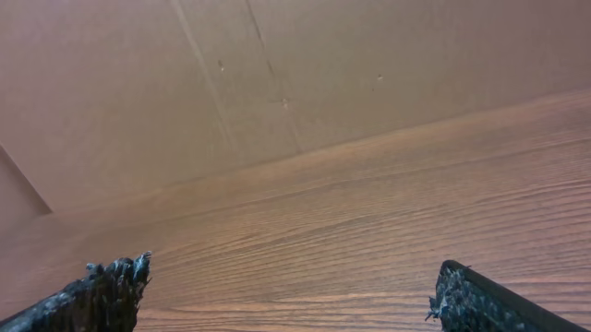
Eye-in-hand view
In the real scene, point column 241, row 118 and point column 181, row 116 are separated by 0.144 m, point to point.
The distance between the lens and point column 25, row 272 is 0.606 m.
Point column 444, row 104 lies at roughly 0.558 m from the camera.
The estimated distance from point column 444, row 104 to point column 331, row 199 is 0.296 m.
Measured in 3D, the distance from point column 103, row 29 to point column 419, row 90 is 0.652 m.
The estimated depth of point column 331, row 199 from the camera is 0.462 m.
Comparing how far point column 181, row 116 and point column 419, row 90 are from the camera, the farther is point column 181, row 116.
